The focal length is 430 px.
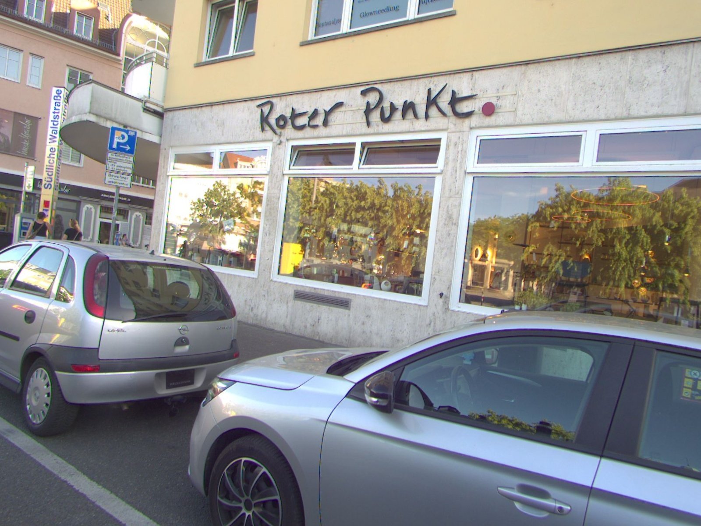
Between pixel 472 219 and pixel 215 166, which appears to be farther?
pixel 215 166

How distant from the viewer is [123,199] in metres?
25.9

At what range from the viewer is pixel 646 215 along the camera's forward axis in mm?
11954

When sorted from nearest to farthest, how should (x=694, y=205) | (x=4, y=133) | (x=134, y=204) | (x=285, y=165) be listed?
(x=285, y=165) < (x=694, y=205) < (x=4, y=133) < (x=134, y=204)

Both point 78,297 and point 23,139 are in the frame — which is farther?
point 23,139

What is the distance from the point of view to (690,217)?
32.6 feet

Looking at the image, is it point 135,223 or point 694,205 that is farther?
point 135,223

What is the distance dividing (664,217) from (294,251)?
10.0m

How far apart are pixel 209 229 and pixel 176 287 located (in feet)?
22.3

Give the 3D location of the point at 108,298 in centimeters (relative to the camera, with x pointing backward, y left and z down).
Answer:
(-333, 180, 25)

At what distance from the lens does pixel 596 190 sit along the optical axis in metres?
6.23

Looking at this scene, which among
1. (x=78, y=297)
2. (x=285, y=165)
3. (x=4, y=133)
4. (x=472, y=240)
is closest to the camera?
(x=78, y=297)

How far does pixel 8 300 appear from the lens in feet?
12.6

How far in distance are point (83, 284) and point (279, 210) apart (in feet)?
17.0

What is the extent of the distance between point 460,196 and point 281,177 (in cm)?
361

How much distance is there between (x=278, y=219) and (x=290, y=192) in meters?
0.59

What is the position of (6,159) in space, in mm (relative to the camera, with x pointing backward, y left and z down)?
(-22889, 17268, -4981)

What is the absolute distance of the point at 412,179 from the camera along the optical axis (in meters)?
7.02

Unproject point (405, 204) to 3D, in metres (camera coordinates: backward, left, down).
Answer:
(-12.52, -1.61, -1.63)

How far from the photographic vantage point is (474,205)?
6583mm

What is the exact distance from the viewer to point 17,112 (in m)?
23.0

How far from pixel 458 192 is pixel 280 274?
3.76 m

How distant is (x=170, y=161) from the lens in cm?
1036
